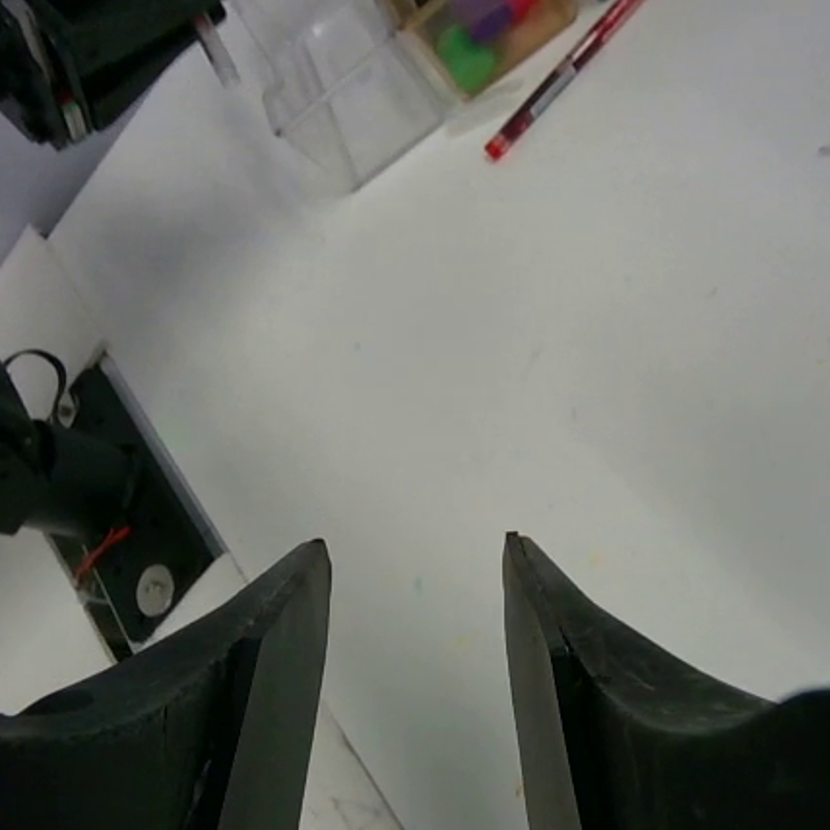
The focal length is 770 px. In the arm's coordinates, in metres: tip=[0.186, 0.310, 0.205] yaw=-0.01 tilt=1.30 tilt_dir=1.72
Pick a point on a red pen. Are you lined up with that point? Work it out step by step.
Red pen: pixel (607, 24)
Where the gripper would land, going straight down: (667, 652)
Error right in the image ≈ 0.015 m (as if seen from straight overhead; perspective puts the point's pixel left of the landing spot)
Error up in the image ≈ 0.296 m
Image right, in the arm's axes = (cos(yaw), sin(yaw)) = (cos(-0.01), sin(-0.01)) = (1.000, -0.010)
Image up, in the arm's axes = (-sin(yaw), cos(yaw)) = (0.010, 1.000)
Move = error right · image right + error up · image up = 0.015 · (1.000, -0.010) + 0.296 · (0.010, 1.000) = (0.018, 0.296) m
Goal = tip + move = (0.186, 0.310) + (0.018, 0.296) = (0.204, 0.606) m
Length of the move = √(0.018² + 0.296²) = 0.297 m
Lined up (within 0.02 m)? 0.297 ≥ 0.02, so no
